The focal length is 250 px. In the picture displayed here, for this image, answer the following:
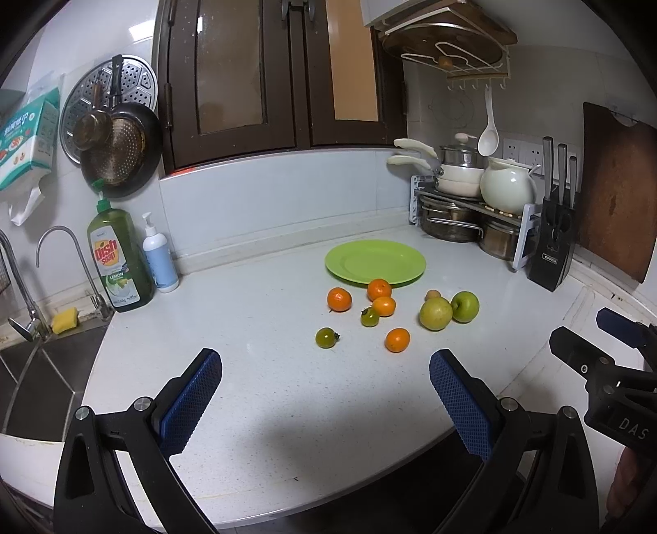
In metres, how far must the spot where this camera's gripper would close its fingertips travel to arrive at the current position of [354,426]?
0.16

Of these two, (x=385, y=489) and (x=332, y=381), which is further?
(x=332, y=381)

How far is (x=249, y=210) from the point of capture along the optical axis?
594 millimetres

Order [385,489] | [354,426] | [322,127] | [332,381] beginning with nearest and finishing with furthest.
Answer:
1. [385,489]
2. [354,426]
3. [332,381]
4. [322,127]

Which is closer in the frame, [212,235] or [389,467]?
[389,467]

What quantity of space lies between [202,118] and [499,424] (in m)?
0.74

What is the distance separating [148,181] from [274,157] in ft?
1.03

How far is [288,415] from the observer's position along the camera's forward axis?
25.0 centimetres

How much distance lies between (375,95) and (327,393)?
2.746 feet

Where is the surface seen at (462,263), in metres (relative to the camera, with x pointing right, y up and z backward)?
(0.329, 0.037, -0.544)

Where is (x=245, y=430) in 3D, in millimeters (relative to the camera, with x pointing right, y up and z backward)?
(-88, -166, -230)

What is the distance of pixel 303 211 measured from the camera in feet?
2.15

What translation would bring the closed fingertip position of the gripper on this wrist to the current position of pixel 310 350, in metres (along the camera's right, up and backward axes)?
(-0.021, -0.064, -0.210)

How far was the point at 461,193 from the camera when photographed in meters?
0.59

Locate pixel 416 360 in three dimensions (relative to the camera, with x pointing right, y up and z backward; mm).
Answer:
(120, -109, -308)

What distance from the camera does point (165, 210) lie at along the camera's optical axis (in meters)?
0.50

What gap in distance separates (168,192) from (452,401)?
63.4 cm

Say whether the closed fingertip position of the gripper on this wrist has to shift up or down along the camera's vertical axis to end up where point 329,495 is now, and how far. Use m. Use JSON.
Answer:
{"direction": "down", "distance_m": 0.161}

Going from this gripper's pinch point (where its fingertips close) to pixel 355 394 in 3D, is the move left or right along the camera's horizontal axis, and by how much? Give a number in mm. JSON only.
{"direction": "right", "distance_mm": 35}

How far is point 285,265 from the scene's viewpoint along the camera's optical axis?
1.893 feet

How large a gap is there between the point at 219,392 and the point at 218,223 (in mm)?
429

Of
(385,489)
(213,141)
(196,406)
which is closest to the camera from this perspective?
(196,406)

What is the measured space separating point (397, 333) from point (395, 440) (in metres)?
0.14

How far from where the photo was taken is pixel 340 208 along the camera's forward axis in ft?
2.28

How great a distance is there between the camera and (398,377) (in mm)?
288

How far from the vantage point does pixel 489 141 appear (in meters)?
0.51

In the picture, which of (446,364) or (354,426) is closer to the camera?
(446,364)
